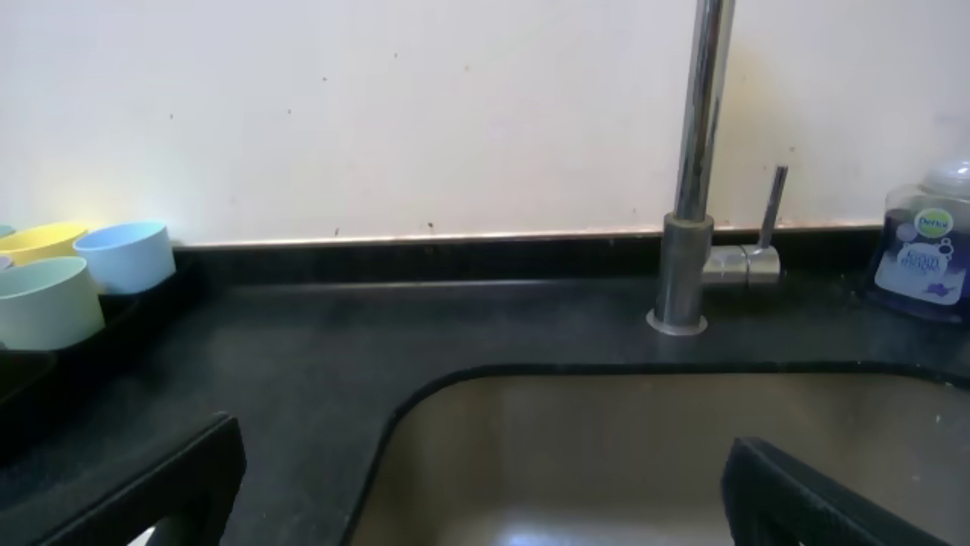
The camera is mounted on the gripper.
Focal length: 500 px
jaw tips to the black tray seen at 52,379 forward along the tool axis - 200 mm
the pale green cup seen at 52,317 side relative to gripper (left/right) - Left
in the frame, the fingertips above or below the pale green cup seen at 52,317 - Below
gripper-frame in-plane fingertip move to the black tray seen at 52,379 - Left by 312 mm and down by 154 mm
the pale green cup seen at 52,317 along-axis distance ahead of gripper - 243 mm
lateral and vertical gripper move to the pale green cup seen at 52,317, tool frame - Left by 336 mm and down by 130 mm
